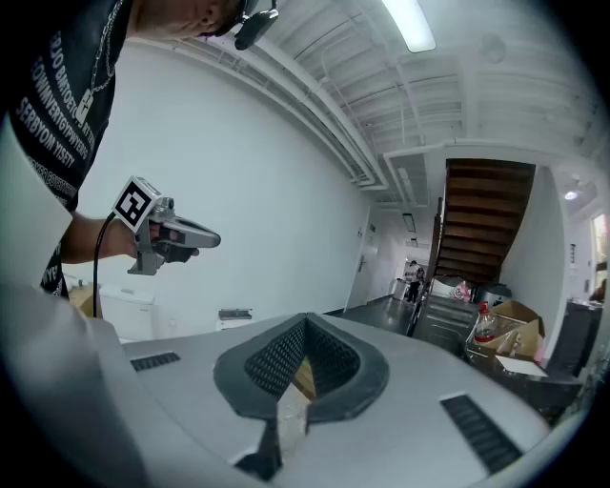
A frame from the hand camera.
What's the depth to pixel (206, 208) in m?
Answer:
0.97
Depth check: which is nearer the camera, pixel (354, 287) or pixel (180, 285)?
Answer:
pixel (180, 285)
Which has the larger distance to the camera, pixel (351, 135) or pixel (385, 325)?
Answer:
pixel (385, 325)
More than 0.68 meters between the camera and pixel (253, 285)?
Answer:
Yes.
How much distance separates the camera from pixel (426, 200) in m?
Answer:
2.45
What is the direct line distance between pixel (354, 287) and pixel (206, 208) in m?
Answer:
2.70
